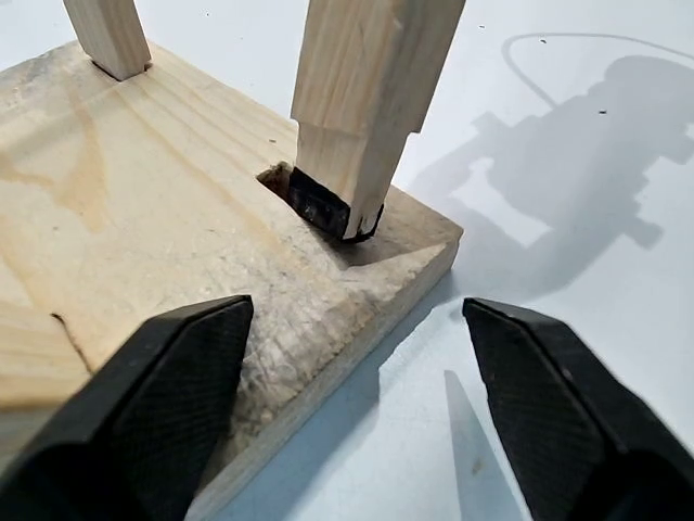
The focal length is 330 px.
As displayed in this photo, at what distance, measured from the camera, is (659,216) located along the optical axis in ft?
0.457

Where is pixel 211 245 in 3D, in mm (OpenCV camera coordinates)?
(-48, -13, 111)

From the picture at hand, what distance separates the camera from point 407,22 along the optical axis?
0.069m

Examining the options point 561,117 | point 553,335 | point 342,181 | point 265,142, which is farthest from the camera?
point 561,117

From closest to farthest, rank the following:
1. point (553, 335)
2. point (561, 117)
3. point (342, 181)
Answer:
1. point (553, 335)
2. point (342, 181)
3. point (561, 117)

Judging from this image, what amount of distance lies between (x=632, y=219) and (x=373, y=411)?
0.136m

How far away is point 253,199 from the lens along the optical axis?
120 millimetres

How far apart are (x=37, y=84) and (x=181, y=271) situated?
0.162 m

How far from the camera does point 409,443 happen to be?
0.323 ft

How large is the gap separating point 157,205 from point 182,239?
0.021 metres

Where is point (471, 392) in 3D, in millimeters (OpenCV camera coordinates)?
(38, 35, 106)

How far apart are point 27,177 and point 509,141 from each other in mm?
219

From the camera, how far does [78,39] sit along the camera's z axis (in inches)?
6.67

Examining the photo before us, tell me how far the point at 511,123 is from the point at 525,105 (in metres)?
0.018

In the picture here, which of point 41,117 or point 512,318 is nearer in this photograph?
point 512,318

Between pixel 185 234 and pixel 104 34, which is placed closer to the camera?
pixel 185 234

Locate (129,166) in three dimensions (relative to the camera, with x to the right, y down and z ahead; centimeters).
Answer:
(-9.1, -4.7, 13.3)

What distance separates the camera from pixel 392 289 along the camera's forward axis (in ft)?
0.326

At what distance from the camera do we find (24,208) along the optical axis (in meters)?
0.124

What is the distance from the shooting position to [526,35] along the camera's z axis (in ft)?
0.726

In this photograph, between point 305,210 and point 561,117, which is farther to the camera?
point 561,117

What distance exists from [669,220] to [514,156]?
0.229ft

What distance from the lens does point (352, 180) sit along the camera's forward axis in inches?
3.70
